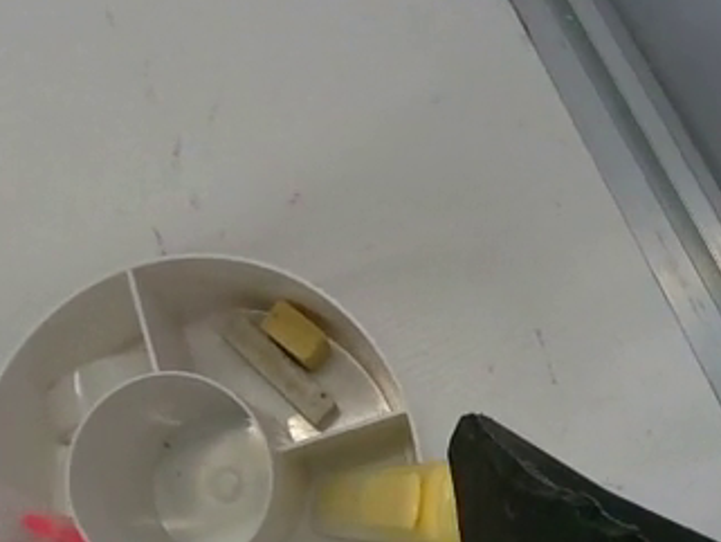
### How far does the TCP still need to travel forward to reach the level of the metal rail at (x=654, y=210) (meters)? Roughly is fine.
0.20

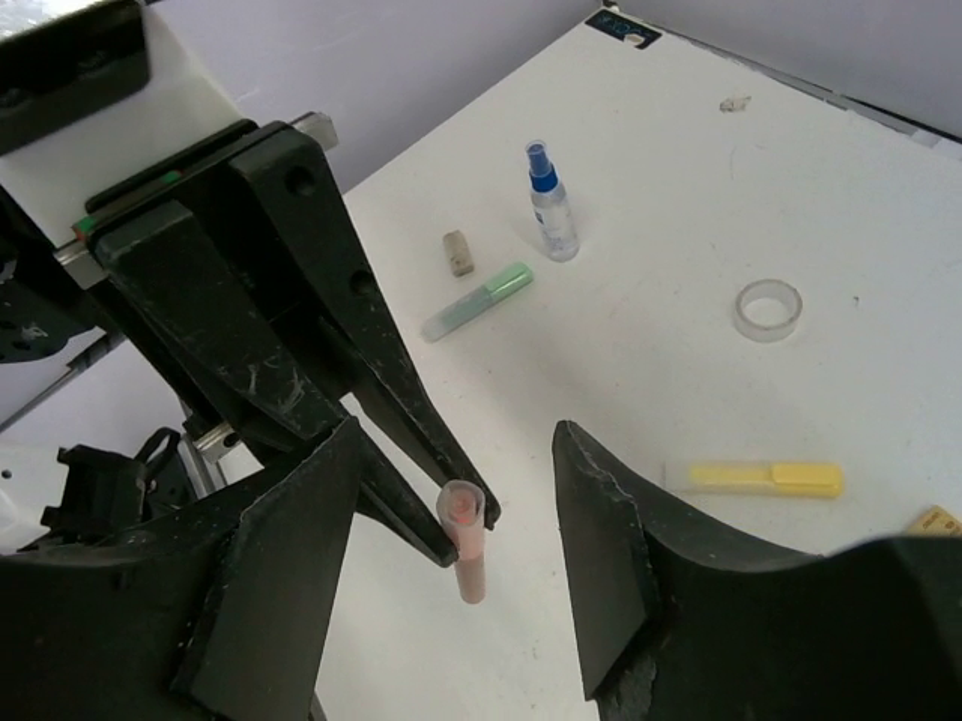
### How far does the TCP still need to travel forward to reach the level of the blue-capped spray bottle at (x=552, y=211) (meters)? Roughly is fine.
0.36

